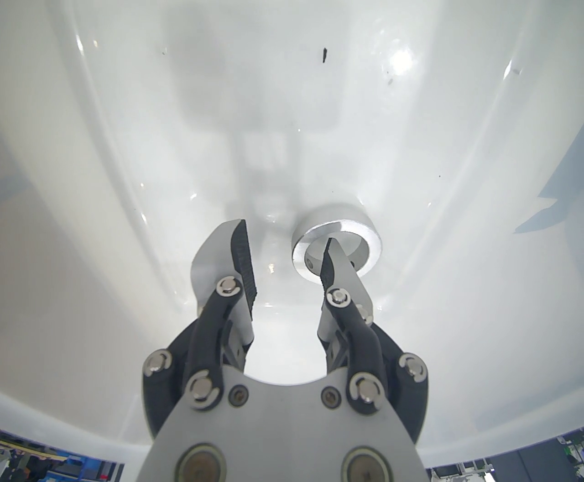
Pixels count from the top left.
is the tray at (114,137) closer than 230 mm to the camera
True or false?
true
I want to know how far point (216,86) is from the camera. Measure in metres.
about 0.084 m
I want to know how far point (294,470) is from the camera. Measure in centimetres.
about 4.5 cm
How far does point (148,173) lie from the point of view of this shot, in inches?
about 4.2 in
